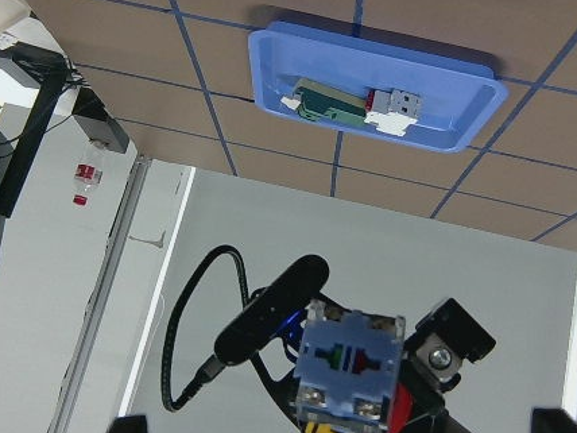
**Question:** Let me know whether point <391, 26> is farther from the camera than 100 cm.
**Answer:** no

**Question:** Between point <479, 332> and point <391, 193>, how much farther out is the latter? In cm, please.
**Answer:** 106.1

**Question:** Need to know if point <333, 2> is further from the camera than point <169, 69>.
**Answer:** no

